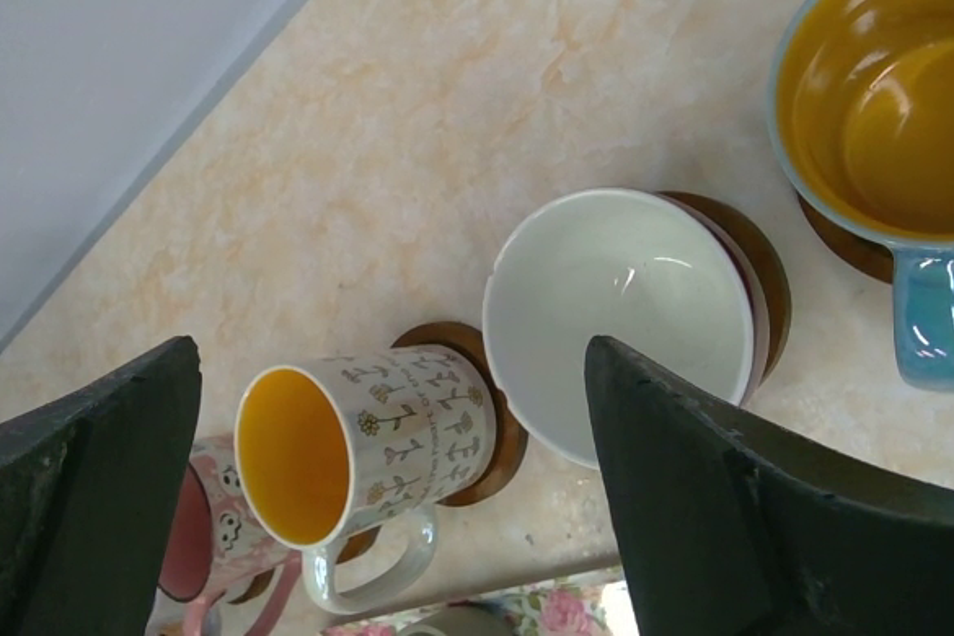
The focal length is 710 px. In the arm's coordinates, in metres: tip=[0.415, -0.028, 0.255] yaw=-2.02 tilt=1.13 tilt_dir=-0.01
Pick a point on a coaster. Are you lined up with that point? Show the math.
Coaster: at (455, 335)
Where the gripper would land if lowered straight down: (724, 328)
Offset right in the image ≈ -0.159 m
Offset up in the image ≈ -0.007 m
Image right, in the arm's axes = (cos(yaw), sin(yaw)) = (cos(-2.02), sin(-2.02)) = (-0.434, -0.901)
Image up, in the arm's axes = (-sin(yaw), cos(yaw)) = (0.901, -0.434)
Move = offset right · image right + offset up · image up = -0.159 · (-0.434, -0.901) + (-0.007) · (0.901, -0.434) = (0.063, 0.146) m
Target = tip + move = (0.415, -0.028) + (0.063, 0.146) = (0.478, 0.118) m
Length of the move = √(0.063² + 0.146²) = 0.159 m
Lined up (within 0.02 m)? 0.159 ≥ 0.02, so no
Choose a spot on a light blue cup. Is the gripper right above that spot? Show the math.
Light blue cup: at (936, 88)
Where the gripper would land if lowered straight down: (724, 328)
Offset right in the image ≈ 0.082 m
Offset up in the image ≈ 0.093 m
Image right, in the arm's axes = (cos(yaw), sin(yaw)) = (cos(-2.02), sin(-2.02)) = (-0.434, -0.901)
Image up, in the arm's axes = (-sin(yaw), cos(yaw)) = (0.901, -0.434)
Move = offset right · image right + offset up · image up = 0.082 · (-0.434, -0.901) + 0.093 · (0.901, -0.434) = (0.048, -0.114) m
Target = tip + move = (0.415, -0.028) + (0.048, -0.114) = (0.463, -0.142) m
Length of the move = √(0.048² + (-0.114)²) = 0.124 m
Lined up (within 0.02 m)? 0.124 ≥ 0.02, so no
